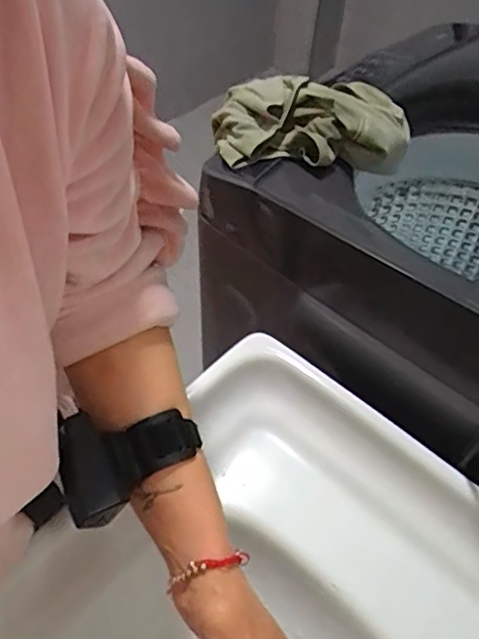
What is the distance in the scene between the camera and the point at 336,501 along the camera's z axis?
554 mm

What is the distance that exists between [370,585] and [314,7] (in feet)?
7.929

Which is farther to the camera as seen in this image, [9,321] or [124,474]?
[124,474]

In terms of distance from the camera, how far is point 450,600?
0.507 m

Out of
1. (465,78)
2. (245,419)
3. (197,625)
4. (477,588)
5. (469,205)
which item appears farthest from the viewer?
(469,205)

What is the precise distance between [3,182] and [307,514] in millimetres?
420

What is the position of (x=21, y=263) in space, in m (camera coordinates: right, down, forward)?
(-0.103, -0.027, 0.274)

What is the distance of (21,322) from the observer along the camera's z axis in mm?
289

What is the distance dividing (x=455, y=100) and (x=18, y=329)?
2.486 ft

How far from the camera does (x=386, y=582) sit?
0.518 m

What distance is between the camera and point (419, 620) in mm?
501

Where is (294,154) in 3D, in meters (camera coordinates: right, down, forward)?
(0.060, -0.179, 0.622)

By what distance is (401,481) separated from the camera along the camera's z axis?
1.806 ft

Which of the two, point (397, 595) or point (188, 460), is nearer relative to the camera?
point (188, 460)

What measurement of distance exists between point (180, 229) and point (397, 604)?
36.9cm

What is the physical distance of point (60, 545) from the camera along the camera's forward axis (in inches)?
20.50

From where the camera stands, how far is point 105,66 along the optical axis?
27.5 cm

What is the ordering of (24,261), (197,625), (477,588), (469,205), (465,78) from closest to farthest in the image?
(24,261) → (197,625) → (477,588) → (465,78) → (469,205)

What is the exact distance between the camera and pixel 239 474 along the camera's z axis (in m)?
0.566

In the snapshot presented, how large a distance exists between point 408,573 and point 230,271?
14.10 inches

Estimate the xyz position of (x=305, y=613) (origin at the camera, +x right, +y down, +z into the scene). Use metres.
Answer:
(0.058, 0.259, 0.523)

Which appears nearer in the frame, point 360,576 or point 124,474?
point 124,474

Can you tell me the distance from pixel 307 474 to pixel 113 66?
1.357 ft
